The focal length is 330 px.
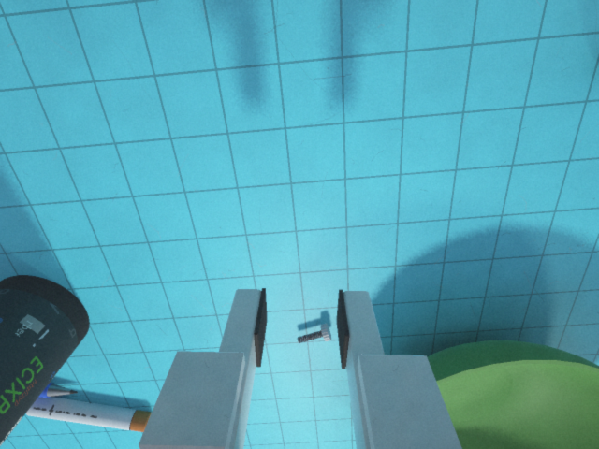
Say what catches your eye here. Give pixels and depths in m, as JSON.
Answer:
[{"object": "bolt", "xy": [322, 332], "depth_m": 0.230}, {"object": "marker", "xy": [90, 413], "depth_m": 0.268}, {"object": "bowl", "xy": [518, 396], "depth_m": 0.268}]

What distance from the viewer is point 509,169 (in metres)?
0.188

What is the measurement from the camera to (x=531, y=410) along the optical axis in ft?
0.881

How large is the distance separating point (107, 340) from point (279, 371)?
0.133 metres

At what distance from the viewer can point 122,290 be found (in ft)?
0.743

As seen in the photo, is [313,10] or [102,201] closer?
[313,10]

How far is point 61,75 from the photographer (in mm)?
166

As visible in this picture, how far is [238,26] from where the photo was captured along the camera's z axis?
157mm

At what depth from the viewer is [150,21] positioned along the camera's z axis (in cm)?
15.6

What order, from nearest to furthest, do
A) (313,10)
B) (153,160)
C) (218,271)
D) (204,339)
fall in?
1. (313,10)
2. (153,160)
3. (218,271)
4. (204,339)

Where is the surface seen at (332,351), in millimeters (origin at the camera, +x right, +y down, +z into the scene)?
(25, 97, 252)

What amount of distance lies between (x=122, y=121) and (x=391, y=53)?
0.143 metres

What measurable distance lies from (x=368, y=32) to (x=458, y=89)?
0.179ft

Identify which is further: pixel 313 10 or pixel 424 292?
pixel 424 292

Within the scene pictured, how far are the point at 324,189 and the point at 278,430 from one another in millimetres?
233

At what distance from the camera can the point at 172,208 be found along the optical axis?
7.83 inches

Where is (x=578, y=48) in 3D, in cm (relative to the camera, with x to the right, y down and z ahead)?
(13.6, -8.6, 16.1)

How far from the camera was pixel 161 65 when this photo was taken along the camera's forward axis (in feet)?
0.539
